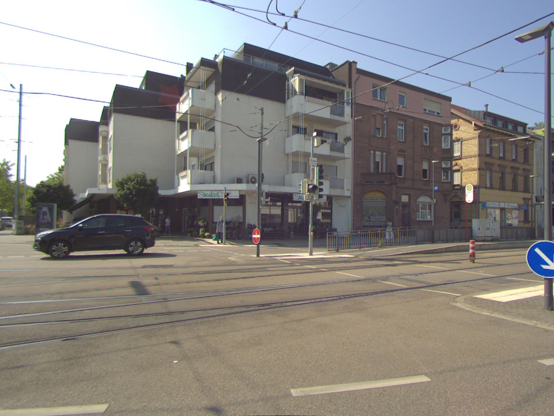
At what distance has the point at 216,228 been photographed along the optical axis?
21.8 metres

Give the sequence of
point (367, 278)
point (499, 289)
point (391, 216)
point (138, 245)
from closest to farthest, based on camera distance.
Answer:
1. point (499, 289)
2. point (367, 278)
3. point (138, 245)
4. point (391, 216)

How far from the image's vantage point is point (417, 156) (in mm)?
34391

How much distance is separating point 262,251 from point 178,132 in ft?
52.1

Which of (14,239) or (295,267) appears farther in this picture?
(14,239)

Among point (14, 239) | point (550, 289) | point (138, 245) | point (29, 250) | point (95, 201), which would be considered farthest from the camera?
point (95, 201)

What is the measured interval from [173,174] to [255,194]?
1078 cm

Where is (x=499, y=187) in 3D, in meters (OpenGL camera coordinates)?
(27.97, 2.48, -42.41)

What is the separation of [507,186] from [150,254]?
46123mm

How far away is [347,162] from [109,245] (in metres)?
21.2

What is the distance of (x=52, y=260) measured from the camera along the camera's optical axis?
11.8 m

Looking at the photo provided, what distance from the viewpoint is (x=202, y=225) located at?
26.3 metres

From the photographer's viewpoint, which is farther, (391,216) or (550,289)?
(391,216)

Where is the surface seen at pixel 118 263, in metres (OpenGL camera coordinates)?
(-5.07, -1.72, -11.01)

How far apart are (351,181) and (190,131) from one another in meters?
14.2

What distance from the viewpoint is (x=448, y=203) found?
141 feet

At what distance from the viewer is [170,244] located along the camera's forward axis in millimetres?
14903

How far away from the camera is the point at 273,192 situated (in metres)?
25.9

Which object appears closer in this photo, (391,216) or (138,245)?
(138,245)

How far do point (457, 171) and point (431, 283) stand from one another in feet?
128

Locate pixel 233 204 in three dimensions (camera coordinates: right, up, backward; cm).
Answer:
(-314, 28, -2501)

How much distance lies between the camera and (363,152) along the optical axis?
30800mm

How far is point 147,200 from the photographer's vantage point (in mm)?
26044
